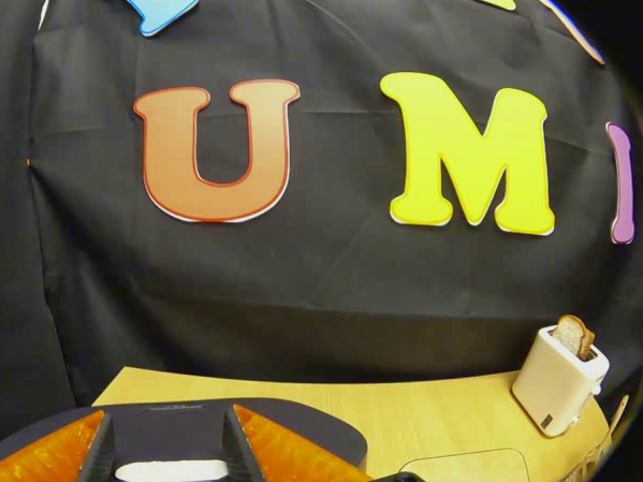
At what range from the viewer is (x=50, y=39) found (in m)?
0.51

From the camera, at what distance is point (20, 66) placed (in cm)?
47.2

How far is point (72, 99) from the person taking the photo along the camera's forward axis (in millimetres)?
534

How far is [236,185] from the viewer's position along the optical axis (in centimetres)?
57.1

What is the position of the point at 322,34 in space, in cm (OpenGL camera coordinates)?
(5.3, 42.5, -53.1)

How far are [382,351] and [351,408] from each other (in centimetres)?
13.3

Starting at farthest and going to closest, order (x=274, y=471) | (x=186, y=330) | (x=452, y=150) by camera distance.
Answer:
(x=186, y=330), (x=452, y=150), (x=274, y=471)

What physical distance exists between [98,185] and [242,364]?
0.51m

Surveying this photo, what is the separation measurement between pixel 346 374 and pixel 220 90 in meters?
0.66

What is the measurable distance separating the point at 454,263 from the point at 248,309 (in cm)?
38.2

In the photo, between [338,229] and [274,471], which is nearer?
[274,471]

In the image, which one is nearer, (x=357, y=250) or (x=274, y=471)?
(x=274, y=471)

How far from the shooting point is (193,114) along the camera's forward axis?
0.57 meters

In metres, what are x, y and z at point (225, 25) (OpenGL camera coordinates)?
(-0.128, 0.500, -0.548)

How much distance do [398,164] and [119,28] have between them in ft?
2.25

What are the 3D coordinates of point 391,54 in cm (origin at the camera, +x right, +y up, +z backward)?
(16.5, 36.1, -51.4)

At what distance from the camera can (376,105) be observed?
539 mm

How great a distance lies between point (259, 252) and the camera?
0.57 metres

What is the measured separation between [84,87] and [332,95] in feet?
1.71

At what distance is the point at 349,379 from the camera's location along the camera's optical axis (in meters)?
0.65

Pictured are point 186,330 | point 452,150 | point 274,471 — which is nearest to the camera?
point 274,471

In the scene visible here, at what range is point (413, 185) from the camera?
552 millimetres

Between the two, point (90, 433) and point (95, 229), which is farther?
point (95, 229)
